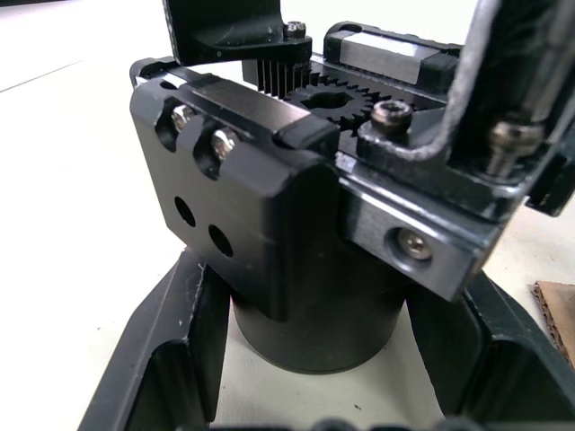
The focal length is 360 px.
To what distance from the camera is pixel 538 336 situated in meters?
0.057

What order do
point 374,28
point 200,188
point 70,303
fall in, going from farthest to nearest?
point 70,303
point 374,28
point 200,188

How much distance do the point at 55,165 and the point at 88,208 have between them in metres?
0.040

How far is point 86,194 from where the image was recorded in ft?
0.452

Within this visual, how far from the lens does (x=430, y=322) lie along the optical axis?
7.3 cm

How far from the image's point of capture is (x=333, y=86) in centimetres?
6.7

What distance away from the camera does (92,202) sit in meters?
0.134

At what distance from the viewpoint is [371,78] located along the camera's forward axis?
0.069 m

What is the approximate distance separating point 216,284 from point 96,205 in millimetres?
87

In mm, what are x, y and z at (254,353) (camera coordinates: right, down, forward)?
(-9, 37, 92)

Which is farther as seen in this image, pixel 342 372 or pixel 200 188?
pixel 342 372

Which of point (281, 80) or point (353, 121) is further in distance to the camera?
point (281, 80)

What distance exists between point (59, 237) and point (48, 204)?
0.022 meters

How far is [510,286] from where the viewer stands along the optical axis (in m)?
0.104

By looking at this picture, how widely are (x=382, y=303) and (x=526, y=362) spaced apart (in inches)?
0.99

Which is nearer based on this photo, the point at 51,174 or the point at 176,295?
the point at 176,295

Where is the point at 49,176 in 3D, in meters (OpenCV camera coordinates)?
(-0.100, -0.015, 0.147)

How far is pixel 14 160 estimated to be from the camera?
0.157m

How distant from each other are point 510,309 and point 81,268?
115 mm

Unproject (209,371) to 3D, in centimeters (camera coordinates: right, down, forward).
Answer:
(-1.4, 2.9, 6.5)

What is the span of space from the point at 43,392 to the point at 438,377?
9.0 cm

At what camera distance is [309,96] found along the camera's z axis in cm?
6.3

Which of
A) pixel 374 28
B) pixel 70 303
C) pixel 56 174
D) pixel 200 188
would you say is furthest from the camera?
pixel 56 174
